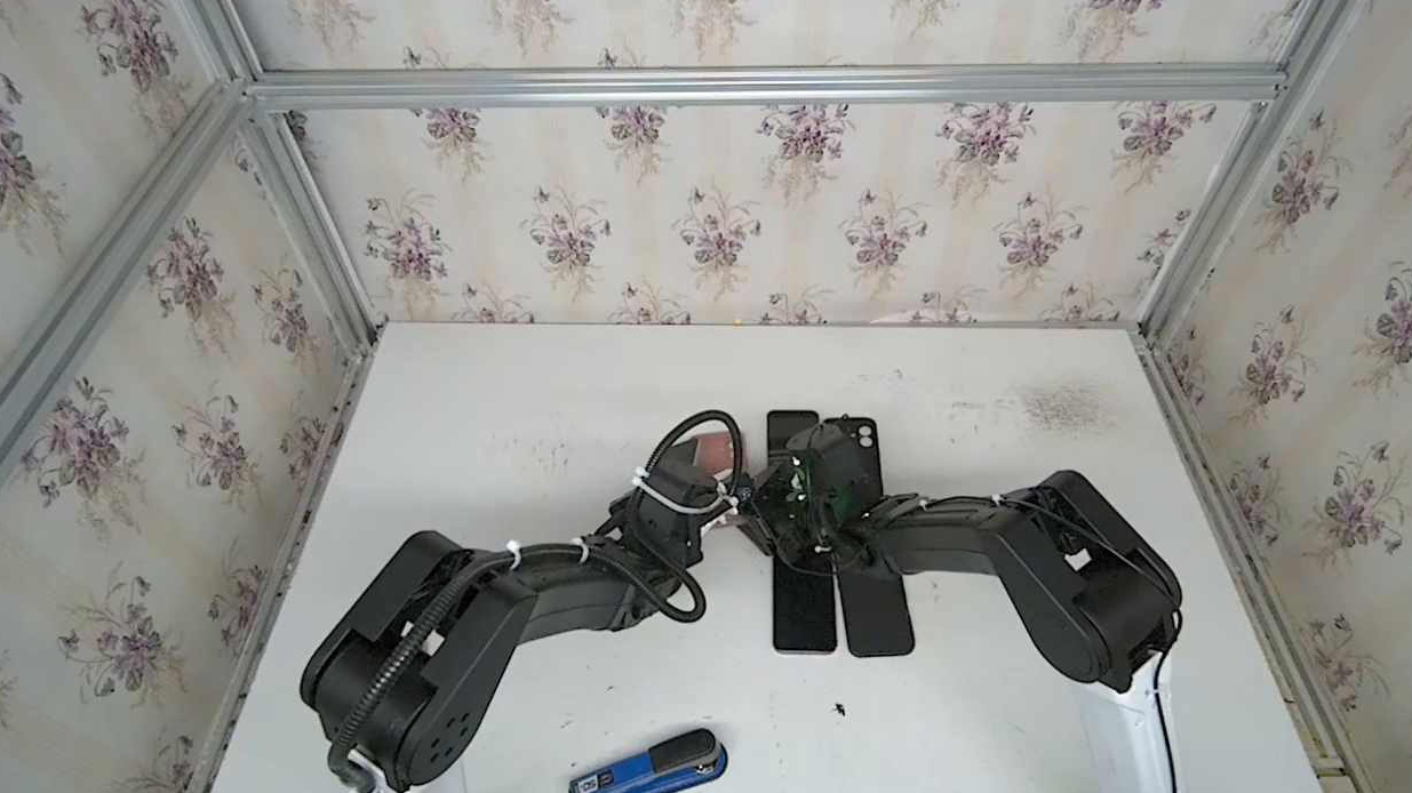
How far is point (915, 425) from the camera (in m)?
1.123
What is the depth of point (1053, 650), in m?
0.586
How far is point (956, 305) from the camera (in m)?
1.283
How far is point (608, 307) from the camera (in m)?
1.250
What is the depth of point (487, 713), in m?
0.516
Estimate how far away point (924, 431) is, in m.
1.120
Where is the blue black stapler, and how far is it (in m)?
(695, 754), 0.793 m
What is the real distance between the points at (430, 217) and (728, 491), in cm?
61.6
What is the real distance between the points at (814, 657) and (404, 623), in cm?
49.2
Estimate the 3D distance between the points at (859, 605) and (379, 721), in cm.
58.5
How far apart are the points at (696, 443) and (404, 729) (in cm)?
61.6
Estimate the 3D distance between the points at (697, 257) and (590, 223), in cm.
15.9
